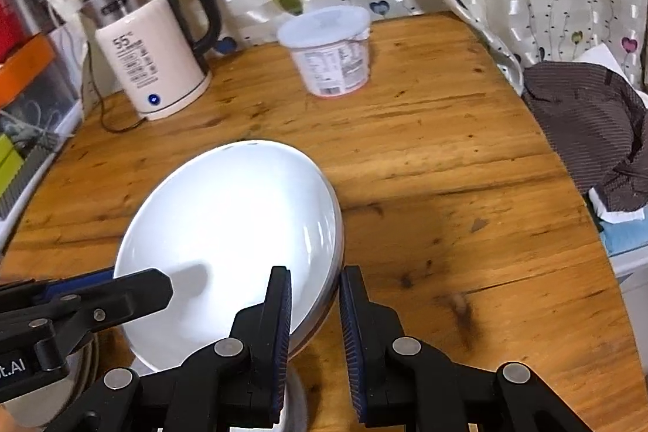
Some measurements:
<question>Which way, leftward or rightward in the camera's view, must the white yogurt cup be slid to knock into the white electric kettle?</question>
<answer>Leftward.</answer>
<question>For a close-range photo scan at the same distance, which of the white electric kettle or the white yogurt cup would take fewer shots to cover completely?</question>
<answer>The white yogurt cup.</answer>
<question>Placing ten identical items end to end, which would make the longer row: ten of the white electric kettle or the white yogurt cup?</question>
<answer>The white electric kettle.</answer>
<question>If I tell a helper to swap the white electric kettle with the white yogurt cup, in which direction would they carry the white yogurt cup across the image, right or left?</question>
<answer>Left.</answer>
